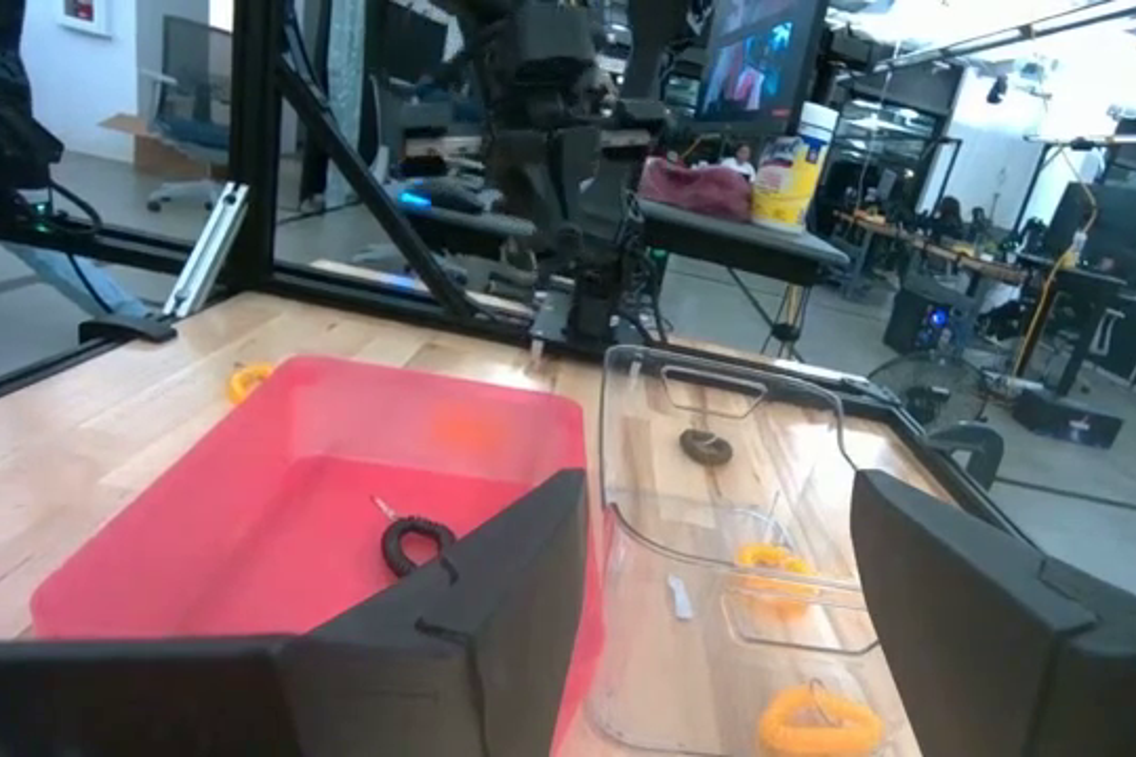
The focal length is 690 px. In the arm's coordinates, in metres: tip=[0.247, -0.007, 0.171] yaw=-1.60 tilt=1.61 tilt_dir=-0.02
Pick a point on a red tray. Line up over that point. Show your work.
Red tray: pixel (238, 554)
Going straight down, the gripper lands: below the image
Offset right in the image: about -0.188 m
Offset up in the image: about 0.203 m
Image right, in the arm's axes = (cos(yaw), sin(yaw)) = (cos(-1.60), sin(-1.60)) = (-0.029, -1.000)
Image up, in the arm's axes = (-sin(yaw), cos(yaw)) = (1.000, -0.029)
Move = offset right * image right + offset up * image up = -0.188 * (-0.029, -1.000) + 0.203 * (1.000, -0.029) = (0.208, 0.182) m
Goal = tip + move = (0.247, -0.007) + (0.208, 0.182) = (0.455, 0.175) m
Distance to move = sqrt(0.208^2 + 0.182^2) = 0.276 m
Lined up to begin with (within 0.02 m)? 0.276 >= 0.02, so no
